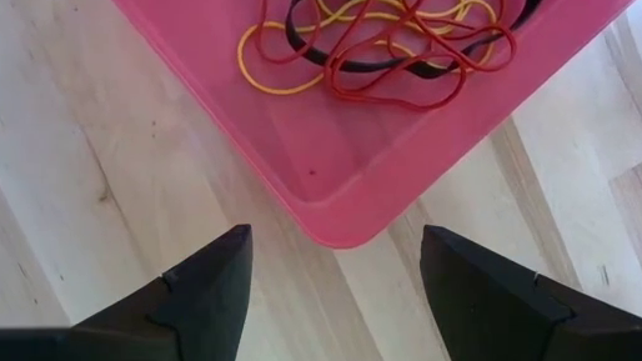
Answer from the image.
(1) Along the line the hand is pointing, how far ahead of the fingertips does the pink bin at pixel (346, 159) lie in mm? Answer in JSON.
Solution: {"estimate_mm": 116}
